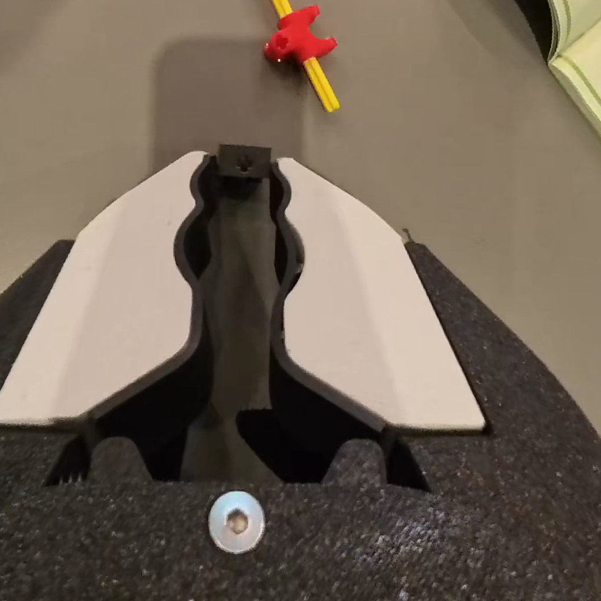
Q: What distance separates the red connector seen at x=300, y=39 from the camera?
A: Roughly 0.139 m.
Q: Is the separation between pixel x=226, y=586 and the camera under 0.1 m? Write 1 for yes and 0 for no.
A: 1
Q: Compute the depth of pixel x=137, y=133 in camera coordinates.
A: Somewhere near 0.133 m.
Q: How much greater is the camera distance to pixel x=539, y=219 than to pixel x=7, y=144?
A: I'd say 0.063 m.
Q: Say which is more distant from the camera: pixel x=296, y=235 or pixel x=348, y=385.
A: The farther one is pixel x=296, y=235.
